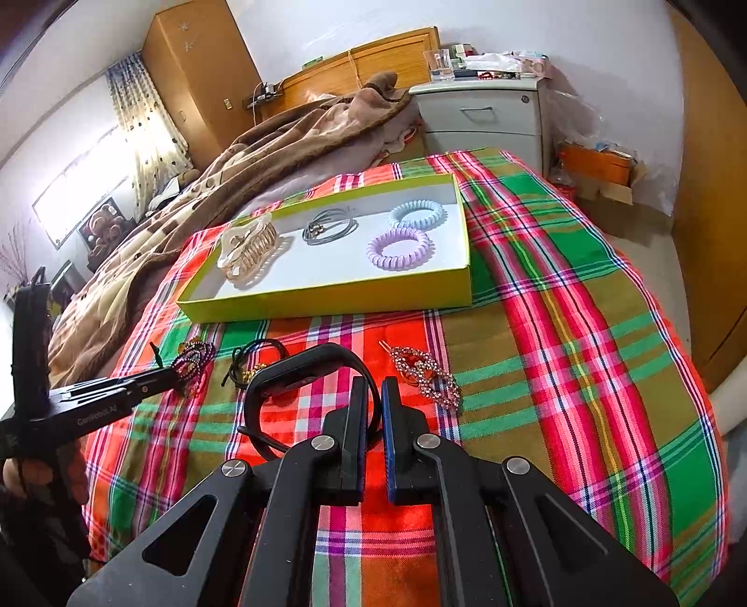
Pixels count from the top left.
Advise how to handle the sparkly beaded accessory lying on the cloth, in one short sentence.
Grip it gently so the beads don't snag or come loose.
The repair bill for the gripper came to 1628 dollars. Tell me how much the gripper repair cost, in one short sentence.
The gripper repair cost 1628 dollars.
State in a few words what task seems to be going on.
Sorting accessories into a box
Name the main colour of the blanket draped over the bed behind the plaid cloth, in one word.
Brown
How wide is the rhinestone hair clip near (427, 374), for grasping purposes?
Approx. 0.8 inches.
